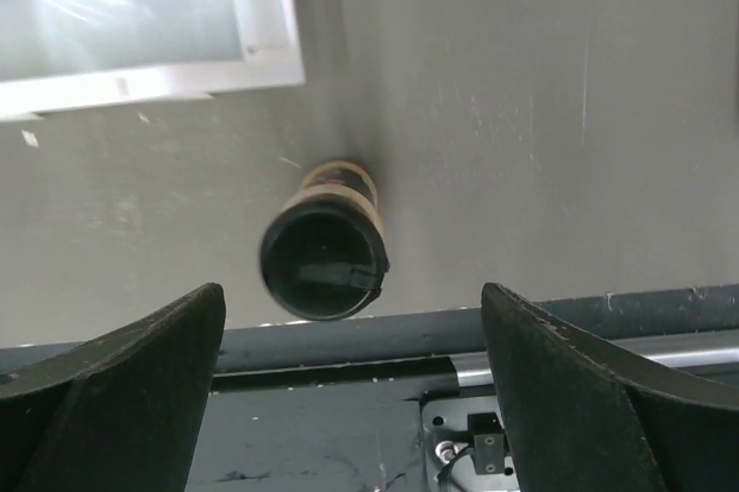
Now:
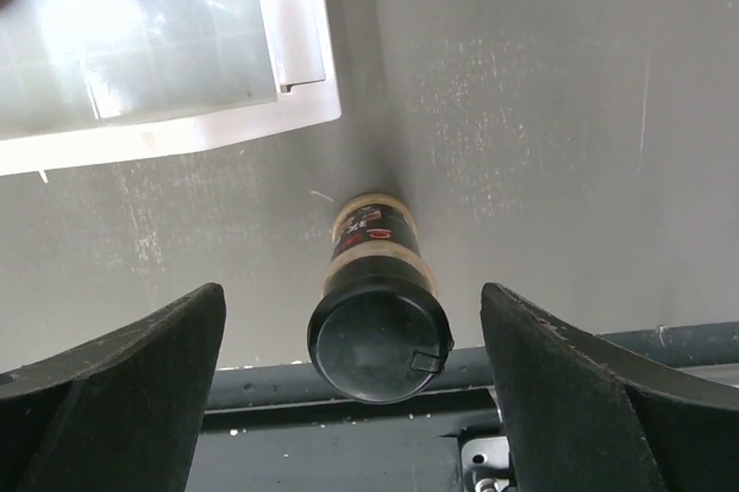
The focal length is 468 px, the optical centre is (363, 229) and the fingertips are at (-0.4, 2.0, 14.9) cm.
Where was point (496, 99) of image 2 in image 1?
[449, 74]
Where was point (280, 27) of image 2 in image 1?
out of view
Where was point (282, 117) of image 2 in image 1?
[248, 75]
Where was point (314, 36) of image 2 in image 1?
[279, 6]
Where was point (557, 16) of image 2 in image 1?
out of view
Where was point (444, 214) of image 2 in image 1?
[404, 182]
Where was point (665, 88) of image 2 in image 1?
[602, 67]
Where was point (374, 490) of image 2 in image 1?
[339, 454]
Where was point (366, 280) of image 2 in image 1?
[313, 203]
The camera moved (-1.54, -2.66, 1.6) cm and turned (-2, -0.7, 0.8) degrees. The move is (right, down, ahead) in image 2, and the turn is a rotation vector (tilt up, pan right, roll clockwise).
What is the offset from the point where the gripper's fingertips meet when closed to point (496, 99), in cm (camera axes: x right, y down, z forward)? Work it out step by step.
Same point in image 1: (449, 74)
Lens distortion: small
Without the rotation = (449, 74) rotated by (2, 0.7, -0.8) degrees = (454, 54)
Shift in y = 54 - 99 = -45 px
Pixels from centre = 54 - 229 = -175 px
Depth = (focal length * move down - pixels from centre * move ahead) / shift = (468 * (-2.66) - (-175) * 1.6) / (-45) = (-1244.88 - (-280)) / (-45) = -964.88 / (-45) = 21.4 cm
Right of the camera = (x - centre x) * depth / focal length = (496 - 363) * 21.4 / 468 = 6.1 cm
Down from the camera = (y - centre y) * depth / focal length = (99 - 229) * 21.4 / 468 = -5.9 cm
Offset = (right, down, depth) - fingertips = (6.1, -5.9, 21.4) - (-0.4, 2.0, 14.9) = (6.5, -7.9, 6.5) cm
Between the fingers? no
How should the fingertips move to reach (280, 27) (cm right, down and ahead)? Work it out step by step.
Same point in image 1: out of view, so can't triangulate
Depth: about 16.3 cm
Right of the camera = (x - centre x) * depth / focal length = (280 - 363) * 16.3 / 468 = -2.9 cm
Down from the camera = (y - centre y) * depth / focal length = (27 - 229) * 16.3 / 468 = -7.0 cm
Offset = (right, down, depth) - fingertips = (-2.9, -7.0, 16.3) - (-0.4, 2.0, 14.9) = (-2.5, -9.0, 1.4) cm
Between the fingers? no
